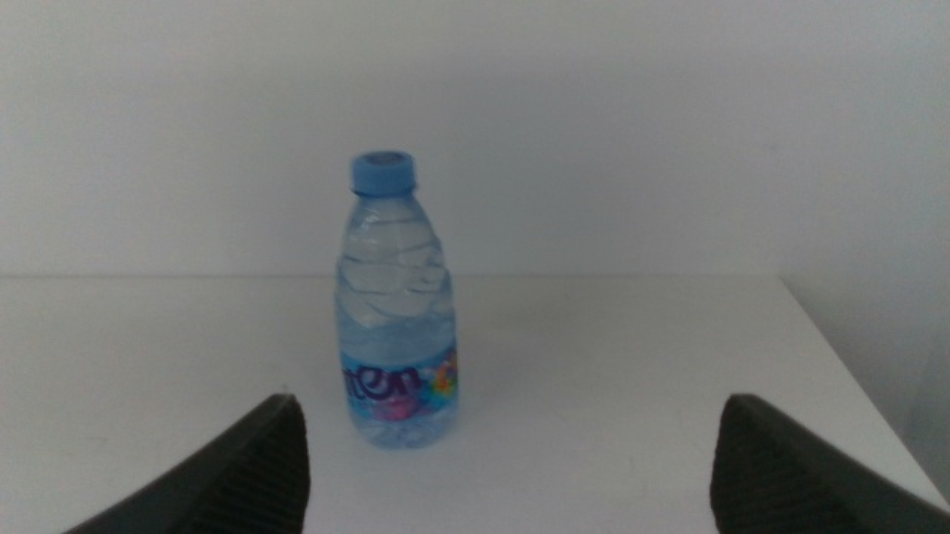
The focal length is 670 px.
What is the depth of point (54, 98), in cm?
53.3
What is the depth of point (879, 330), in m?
0.579
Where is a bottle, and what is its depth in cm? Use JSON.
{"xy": [397, 303], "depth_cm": 34.4}
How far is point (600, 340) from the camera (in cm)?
48.5
